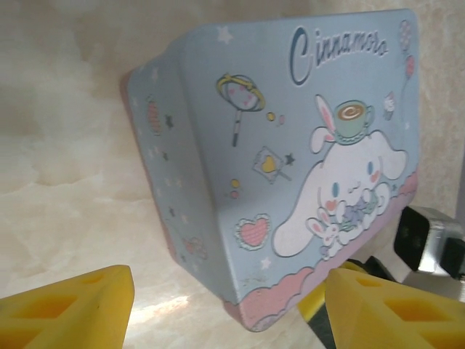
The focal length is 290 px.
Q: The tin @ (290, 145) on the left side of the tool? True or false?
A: False
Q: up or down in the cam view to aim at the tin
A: up
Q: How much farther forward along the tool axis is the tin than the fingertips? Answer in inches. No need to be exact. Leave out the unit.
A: 2
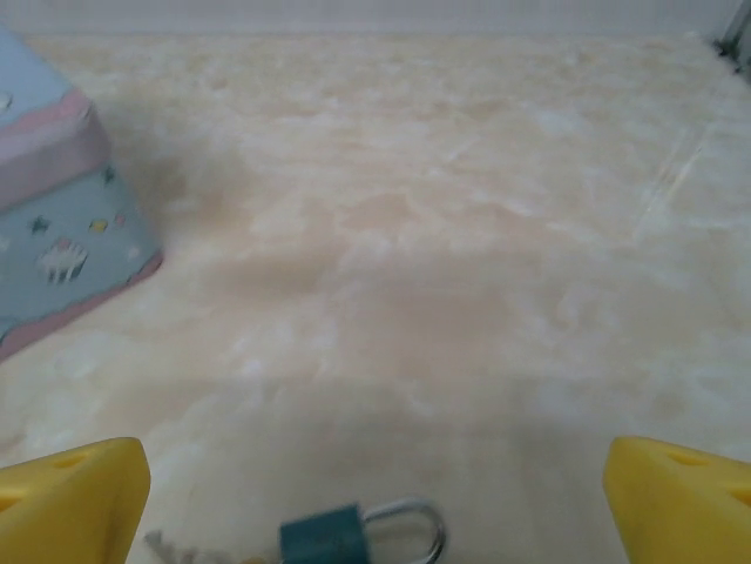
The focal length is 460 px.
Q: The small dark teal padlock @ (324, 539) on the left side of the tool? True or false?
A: True
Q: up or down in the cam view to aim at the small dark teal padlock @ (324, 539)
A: down
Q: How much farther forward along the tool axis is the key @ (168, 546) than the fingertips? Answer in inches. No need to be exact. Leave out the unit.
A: 1
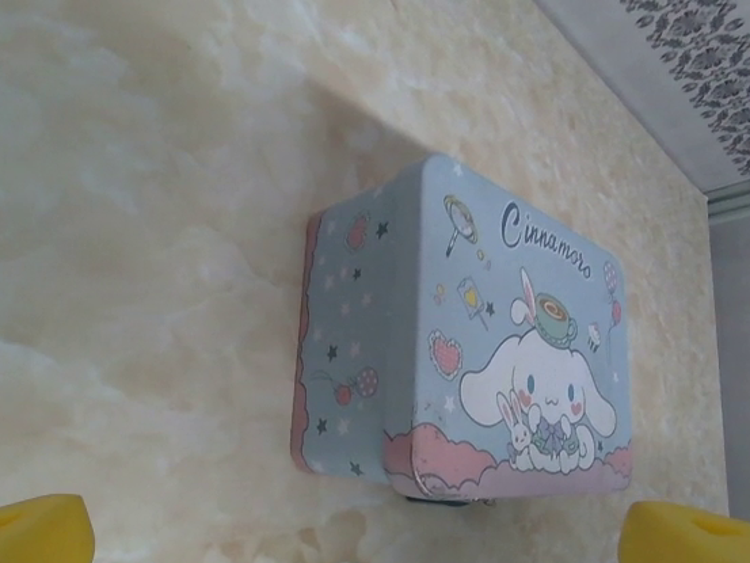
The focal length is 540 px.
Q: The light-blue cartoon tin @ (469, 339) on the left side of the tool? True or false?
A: False
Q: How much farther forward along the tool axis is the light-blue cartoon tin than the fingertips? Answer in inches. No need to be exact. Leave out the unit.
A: 4
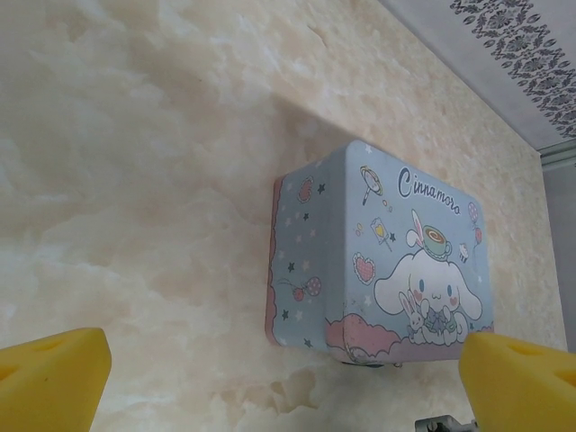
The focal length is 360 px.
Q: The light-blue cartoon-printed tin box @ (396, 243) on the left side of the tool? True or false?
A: False
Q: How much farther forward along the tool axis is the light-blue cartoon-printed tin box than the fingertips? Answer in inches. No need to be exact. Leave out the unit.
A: 5
